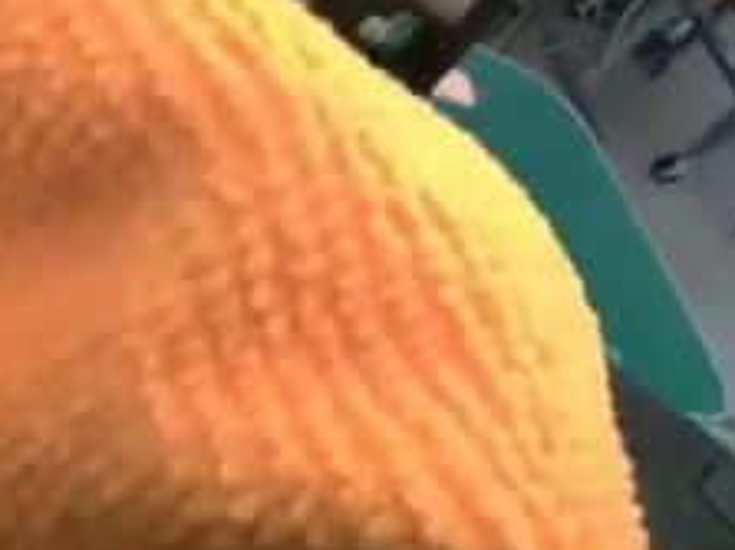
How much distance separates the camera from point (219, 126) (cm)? About 6.3 centimetres.
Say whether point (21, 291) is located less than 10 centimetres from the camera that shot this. Yes.
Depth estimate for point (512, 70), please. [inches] About 27.2 inches.
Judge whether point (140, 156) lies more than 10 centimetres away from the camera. No.
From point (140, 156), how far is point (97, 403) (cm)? About 1.4 centimetres.
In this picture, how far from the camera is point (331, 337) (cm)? About 6.2 centimetres.
